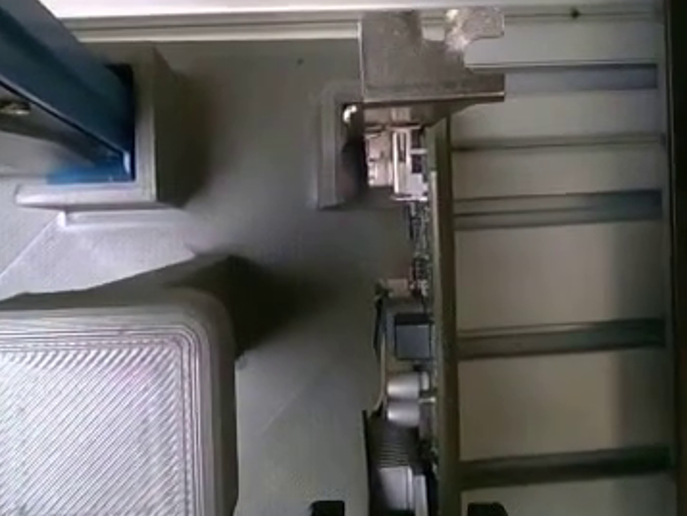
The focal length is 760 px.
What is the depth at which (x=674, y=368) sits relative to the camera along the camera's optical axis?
221 millimetres

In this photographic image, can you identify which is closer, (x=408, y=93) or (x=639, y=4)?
(x=408, y=93)

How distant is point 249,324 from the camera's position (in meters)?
0.220

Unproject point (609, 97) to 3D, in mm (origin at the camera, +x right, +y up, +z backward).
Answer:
(82, 49, -230)

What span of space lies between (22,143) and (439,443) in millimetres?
100

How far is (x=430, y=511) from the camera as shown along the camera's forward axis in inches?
5.79

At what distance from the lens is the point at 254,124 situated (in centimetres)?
21.9

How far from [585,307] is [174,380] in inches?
7.03

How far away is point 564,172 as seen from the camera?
0.230 metres

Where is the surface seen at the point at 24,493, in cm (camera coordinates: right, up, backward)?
(-3.3, -2.4, -7.8)

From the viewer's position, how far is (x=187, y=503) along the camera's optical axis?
78 millimetres

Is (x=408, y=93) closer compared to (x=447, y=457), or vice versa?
(x=408, y=93)

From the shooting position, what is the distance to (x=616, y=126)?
0.230m

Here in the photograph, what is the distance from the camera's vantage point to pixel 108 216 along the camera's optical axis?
0.708 ft

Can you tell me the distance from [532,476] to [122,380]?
0.181m

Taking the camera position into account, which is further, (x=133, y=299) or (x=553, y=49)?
(x=553, y=49)

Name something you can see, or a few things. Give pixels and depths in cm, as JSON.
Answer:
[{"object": "bracket", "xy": [412, 72], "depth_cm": 9.7}]
